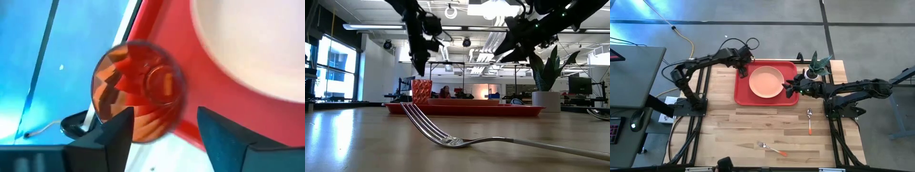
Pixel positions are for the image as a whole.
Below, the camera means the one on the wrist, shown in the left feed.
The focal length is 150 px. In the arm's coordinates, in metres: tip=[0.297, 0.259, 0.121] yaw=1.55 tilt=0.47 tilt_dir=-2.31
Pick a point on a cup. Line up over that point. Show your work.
Cup: at (138, 88)
Spot straight below the gripper: (174, 108)
Gap right in the image ≈ -0.031 m
Gap up in the image ≈ 0.016 m
Image right, in the arm's axes = (cos(yaw), sin(yaw)) = (cos(1.55), sin(1.55)) = (0.021, 1.000)
Image up, in the arm's axes = (-sin(yaw), cos(yaw)) = (-1.000, 0.021)
Move = gap right * image right + gap up * image up = -0.031 * (0.021, 1.000) + 0.016 * (-1.000, 0.021) = (-0.017, -0.031) m
Target = tip + move = (0.297, 0.259) + (-0.017, -0.031) = (0.280, 0.228) m
Distance to move = sqrt((-0.017)^2 + (-0.031)^2) = 0.035 m
Lined up before moving (within 0.02 m)? 0.035 >= 0.02, so no
